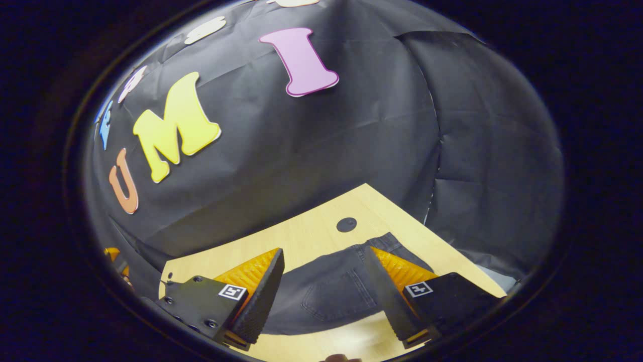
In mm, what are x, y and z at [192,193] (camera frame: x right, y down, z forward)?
(-424, 30, 399)

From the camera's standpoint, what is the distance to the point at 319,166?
19.45 inches

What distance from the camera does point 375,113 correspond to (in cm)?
46.3

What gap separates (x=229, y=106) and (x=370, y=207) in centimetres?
50.2

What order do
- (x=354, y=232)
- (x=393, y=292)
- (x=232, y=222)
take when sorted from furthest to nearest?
1. (x=232, y=222)
2. (x=354, y=232)
3. (x=393, y=292)

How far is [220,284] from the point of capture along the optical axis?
0.062 m

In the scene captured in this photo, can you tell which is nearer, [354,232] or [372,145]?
[354,232]

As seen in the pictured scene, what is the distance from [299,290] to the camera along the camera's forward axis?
0.243 meters

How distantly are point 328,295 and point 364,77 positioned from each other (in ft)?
2.140

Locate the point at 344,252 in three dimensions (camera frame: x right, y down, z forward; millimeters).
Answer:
(48, 161, 308)

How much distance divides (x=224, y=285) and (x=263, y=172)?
0.412 meters

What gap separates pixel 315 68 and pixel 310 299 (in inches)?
24.53

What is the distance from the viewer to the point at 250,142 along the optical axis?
0.392 m

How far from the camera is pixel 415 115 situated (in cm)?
47.6

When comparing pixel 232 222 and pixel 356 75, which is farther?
pixel 232 222

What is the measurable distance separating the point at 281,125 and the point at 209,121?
218 mm

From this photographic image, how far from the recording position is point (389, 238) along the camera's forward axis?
29.6 centimetres

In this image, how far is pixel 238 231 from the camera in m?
0.506

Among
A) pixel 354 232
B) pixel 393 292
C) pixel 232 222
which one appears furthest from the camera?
pixel 232 222

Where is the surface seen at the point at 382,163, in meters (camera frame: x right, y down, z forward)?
(0.213, -0.089, 0.539)

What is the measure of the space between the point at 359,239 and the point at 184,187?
1.817 feet

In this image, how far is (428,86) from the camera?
16.69 inches

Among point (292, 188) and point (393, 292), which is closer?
point (393, 292)
